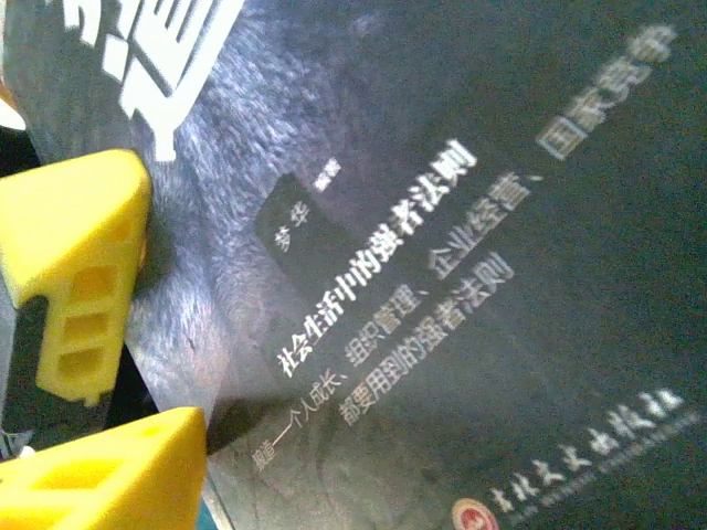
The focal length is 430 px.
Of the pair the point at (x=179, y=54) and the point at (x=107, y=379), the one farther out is the point at (x=107, y=379).
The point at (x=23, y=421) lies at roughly 10.1cm from the camera.
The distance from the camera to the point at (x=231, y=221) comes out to 8.0cm.
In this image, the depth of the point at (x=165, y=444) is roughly 7.5cm.
